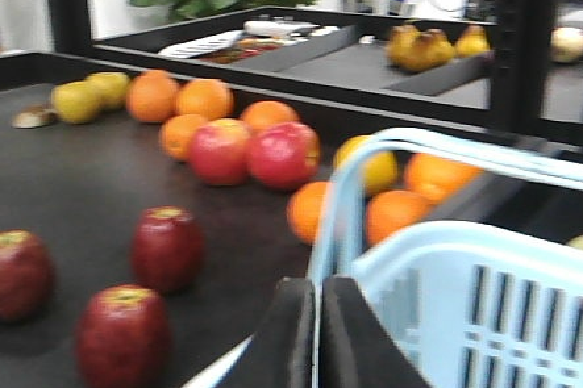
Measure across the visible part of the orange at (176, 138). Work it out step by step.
True size ≈ 6.6 cm
Endpoints: (168, 153), (189, 115)
Size in pixels = √((189 - 168)² + (153 - 115)²) = 43 px
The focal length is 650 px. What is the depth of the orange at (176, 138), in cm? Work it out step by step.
Distance = focal length × true size / size in pixels = 650 × 6.6 / 43 = 99.8 cm
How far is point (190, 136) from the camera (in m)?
0.974
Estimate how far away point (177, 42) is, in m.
1.800
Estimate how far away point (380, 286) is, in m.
0.403
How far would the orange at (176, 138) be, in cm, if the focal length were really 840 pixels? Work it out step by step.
Distance = focal length × true size / size in pixels = 840 × 6.6 / 43 = 128.9 cm
